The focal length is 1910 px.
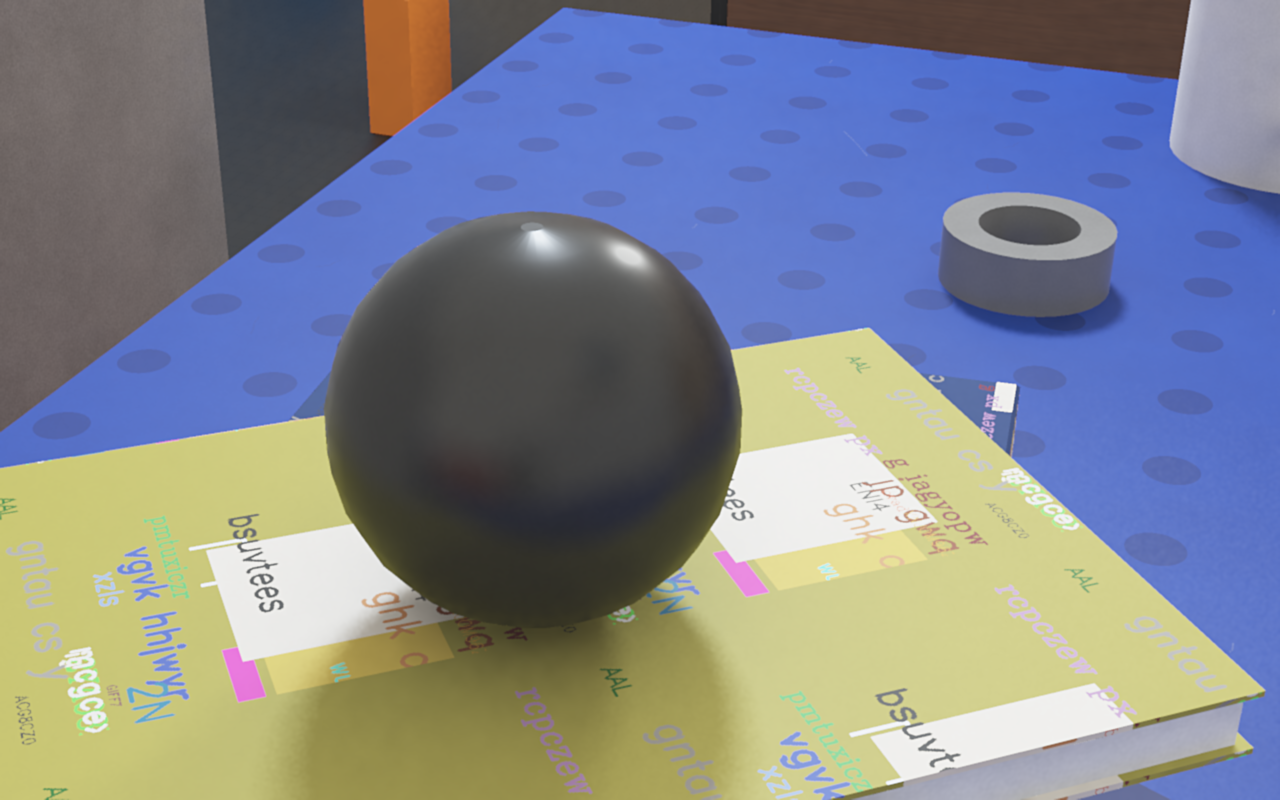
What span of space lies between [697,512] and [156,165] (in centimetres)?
72.7

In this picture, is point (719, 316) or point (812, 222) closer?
point (719, 316)

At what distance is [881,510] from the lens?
0.29m

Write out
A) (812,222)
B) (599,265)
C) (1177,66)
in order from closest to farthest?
(599,265) → (812,222) → (1177,66)

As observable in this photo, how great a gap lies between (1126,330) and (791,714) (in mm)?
356

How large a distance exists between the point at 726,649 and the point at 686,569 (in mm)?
20

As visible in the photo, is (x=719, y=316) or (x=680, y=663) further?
(x=719, y=316)

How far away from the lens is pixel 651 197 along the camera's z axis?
0.67 metres

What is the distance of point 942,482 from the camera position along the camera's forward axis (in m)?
0.30

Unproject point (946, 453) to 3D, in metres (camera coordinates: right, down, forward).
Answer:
(0.050, 0.009, 0.311)

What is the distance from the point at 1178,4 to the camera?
1.07m

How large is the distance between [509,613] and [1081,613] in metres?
0.08

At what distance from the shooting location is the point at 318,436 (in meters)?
0.31

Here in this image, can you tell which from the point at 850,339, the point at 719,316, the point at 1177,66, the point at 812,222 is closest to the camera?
the point at 850,339

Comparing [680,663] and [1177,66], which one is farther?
[1177,66]

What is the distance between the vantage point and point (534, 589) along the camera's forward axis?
0.24 metres

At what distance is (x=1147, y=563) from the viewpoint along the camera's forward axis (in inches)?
18.25

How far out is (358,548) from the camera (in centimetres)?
28.4

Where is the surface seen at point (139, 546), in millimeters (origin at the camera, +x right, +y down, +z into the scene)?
(-74, 22, 283)

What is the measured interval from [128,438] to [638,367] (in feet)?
1.00

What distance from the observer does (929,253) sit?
2.053 feet

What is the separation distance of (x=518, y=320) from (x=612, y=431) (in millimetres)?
18

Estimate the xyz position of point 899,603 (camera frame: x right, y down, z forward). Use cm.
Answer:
(3.7, 2.9, 27.3)
